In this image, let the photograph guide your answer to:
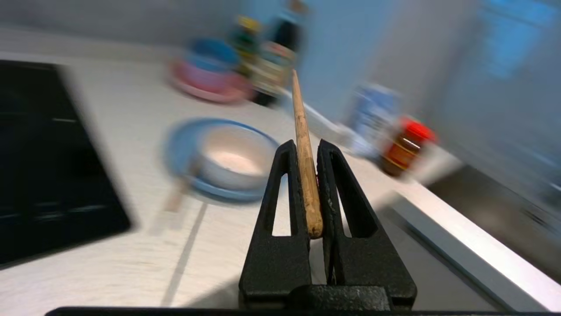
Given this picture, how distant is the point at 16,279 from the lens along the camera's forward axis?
0.751 feet

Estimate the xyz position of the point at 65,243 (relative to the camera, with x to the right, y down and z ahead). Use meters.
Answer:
(-0.195, 0.075, 0.260)

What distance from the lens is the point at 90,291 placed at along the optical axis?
0.785 ft

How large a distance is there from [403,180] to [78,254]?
584mm

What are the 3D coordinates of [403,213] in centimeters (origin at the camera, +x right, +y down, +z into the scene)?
(25.5, 10.7, 58.1)

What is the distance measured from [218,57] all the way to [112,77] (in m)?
0.23

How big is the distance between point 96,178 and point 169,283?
0.522 ft

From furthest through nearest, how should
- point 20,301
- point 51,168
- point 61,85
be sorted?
1. point 61,85
2. point 51,168
3. point 20,301

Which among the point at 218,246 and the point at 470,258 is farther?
the point at 470,258

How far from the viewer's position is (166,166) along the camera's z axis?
0.40 m

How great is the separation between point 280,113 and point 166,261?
1.618ft

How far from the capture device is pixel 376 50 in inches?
21.54

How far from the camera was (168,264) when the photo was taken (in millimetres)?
284

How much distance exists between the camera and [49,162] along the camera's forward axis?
1.072 feet

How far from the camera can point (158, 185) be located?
368 mm

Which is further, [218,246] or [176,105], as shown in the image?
[176,105]

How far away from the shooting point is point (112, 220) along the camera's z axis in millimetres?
295

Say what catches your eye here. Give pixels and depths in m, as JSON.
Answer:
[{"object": "pale speckled counter", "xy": [110, 245], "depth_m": 0.278}, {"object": "pale blue plate", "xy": [179, 149], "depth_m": 0.432}, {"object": "red-lid jar", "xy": [405, 145], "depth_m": 0.578}]
